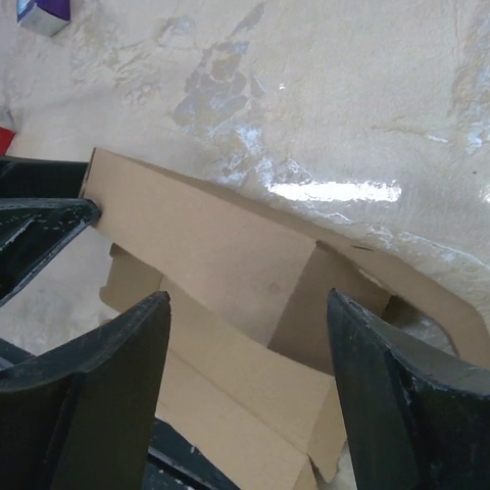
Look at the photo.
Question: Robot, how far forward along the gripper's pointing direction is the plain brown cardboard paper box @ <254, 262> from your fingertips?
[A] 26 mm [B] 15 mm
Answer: A

